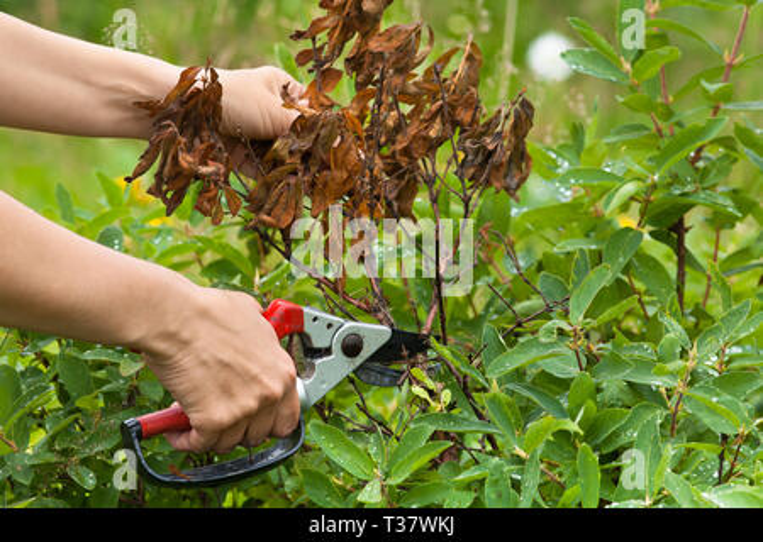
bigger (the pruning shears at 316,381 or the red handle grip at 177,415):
pruning shears
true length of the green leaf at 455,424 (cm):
5.3
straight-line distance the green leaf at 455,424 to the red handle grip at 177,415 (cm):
17.8
